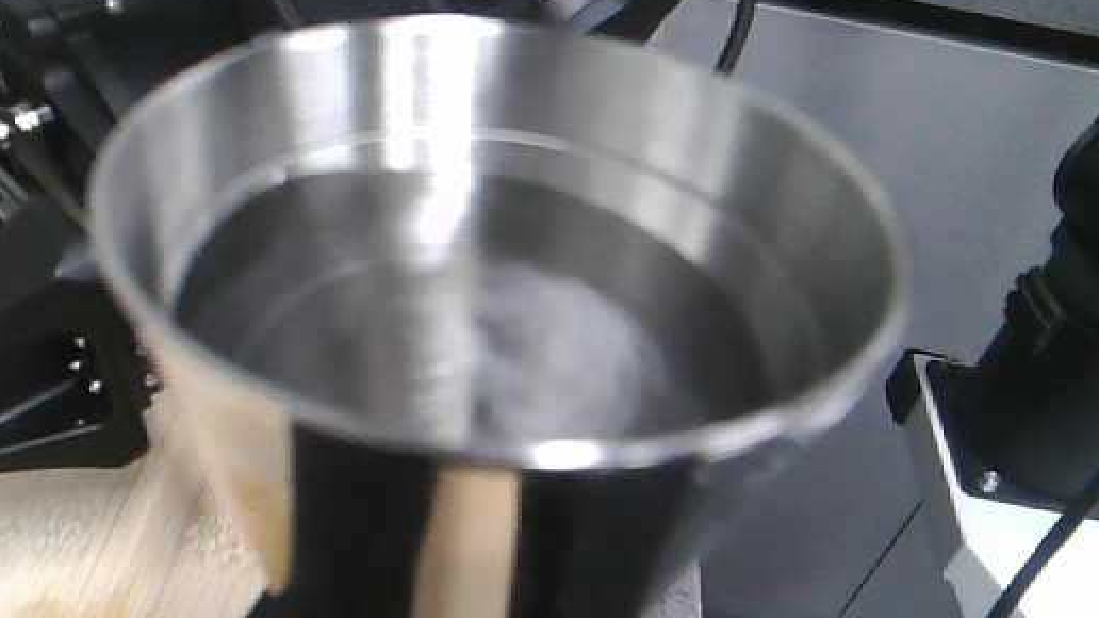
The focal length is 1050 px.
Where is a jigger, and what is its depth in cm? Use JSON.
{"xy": [490, 297], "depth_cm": 11.0}
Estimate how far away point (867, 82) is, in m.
0.728
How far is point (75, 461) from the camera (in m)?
0.211
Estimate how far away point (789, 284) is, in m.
0.089
